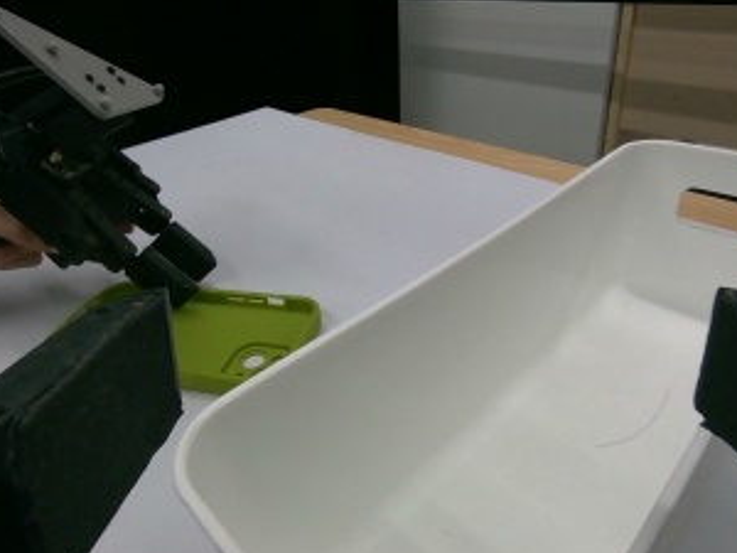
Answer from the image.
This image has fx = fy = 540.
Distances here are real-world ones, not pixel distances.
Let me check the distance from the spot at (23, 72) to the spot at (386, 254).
They're about 24 centimetres apart.
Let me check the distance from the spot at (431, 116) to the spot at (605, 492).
They're about 179 centimetres apart.
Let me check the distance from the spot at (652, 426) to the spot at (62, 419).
They're about 24 centimetres apart.
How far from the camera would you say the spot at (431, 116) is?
187 centimetres from the camera.
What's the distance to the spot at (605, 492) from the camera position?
About 21 centimetres from the camera.
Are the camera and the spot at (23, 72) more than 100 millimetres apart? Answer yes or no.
Yes
